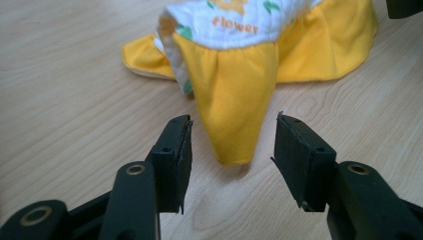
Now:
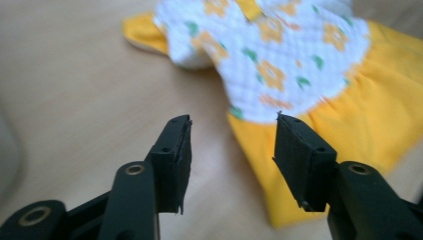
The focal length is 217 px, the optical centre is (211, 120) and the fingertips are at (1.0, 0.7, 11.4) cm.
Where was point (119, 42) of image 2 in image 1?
[122, 72]
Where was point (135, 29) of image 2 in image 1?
[136, 56]
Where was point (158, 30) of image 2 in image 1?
[162, 55]
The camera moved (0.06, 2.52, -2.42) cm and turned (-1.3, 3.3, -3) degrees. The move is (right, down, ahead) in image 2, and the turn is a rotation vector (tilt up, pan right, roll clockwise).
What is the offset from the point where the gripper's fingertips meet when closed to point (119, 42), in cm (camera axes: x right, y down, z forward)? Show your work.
In image 1: (122, 72)
Lens distortion: small
With the camera's turn undone = (122, 72) rotated by (1.3, -3.3, 3) degrees = (109, 60)
Shift in y = 60 − 42 = 18 px
Pixels from centre = 60 − 120 = -60 px
Depth = (focal length × move down − pixels from centre × move ahead) / shift = (217 × 2.52 − (-60) × (-2.42)) / 18 = (546.84 − 145.2) / 18 = 401.64 / 18 = 22.3 cm
Right of the camera = (x − centre x) × depth / focal length = (119 − 211) × 22.3 / 217 = -9.5 cm
Down from the camera = (y − centre y) × depth / focal length = (42 − 120) × 22.3 / 217 = -8.0 cm
From the fingertips = (right, down, depth) − fingertips = (-9.5, -8.0, 22.3) − (1.0, 0.7, 11.4) = (-10.5, -8.7, 10.9) cm
Between the fingers? no
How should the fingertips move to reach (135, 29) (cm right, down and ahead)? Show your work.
In image 1: (136, 56)
Lens distortion: small
With the camera's turn undone = (136, 56) rotated by (1.3, -3.3, 3) degrees = (125, 45)
Shift in y = 45 − 29 = 16 px
Pixels from centre = 45 − 120 = -75 px
Depth = (focal length × move down − pixels from centre × move ahead) / shift = (217 × 2.52 − (-75) × (-2.42)) / 16 = (546.84 − 181.5) / 16 = 365.34 / 16 = 22.8 cm
Right of the camera = (x − centre x) × depth / focal length = (135 − 211) × 22.8 / 217 = -8.0 cm
Down from the camera = (y − centre y) × depth / focal length = (29 − 120) × 22.8 / 217 = -9.6 cm
From the fingertips = (right, down, depth) − fingertips = (-8.0, -9.6, 22.8) − (1.0, 0.7, 11.4) = (-9.0, -10.3, 11.4) cm
Between the fingers? no
